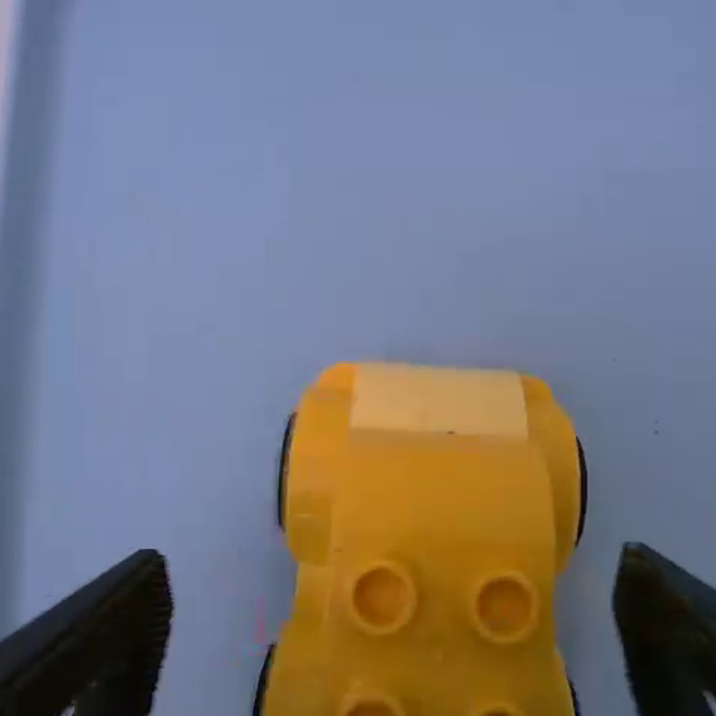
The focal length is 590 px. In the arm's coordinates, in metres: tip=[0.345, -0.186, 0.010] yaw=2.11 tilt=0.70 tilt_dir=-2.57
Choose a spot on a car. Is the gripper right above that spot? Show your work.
Car: pixel (430, 494)
Going straight down, the gripper lands at: (390, 579)
Offset right in the image ≈ 0.006 m
Offset up in the image ≈ 0.013 m
Image right, in the arm's axes = (cos(yaw), sin(yaw)) = (cos(2.11), sin(2.11)) = (-0.513, 0.858)
Image up, in the arm's axes = (-sin(yaw), cos(yaw)) = (-0.858, -0.513)
Move = offset right * image right + offset up * image up = 0.006 * (-0.513, 0.858) + 0.013 * (-0.858, -0.513) = (-0.014, -0.002) m
New position = tip + move = (0.345, -0.186) + (-0.014, -0.002) = (0.331, -0.188) m
Distance to move = sqrt((-0.014)^2 + (-0.002)^2) = 0.014 m
Lined up (within 0.02 m)? 0.014 < 0.02, so yes
